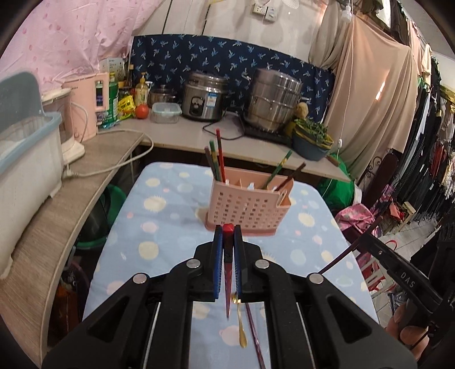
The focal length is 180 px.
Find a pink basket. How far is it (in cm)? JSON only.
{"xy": [259, 210], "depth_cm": 37.9}
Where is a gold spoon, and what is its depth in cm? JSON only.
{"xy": [241, 325], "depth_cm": 24.3}
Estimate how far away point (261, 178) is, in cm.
40.0
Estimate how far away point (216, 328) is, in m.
0.233
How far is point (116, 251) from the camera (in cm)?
30.3
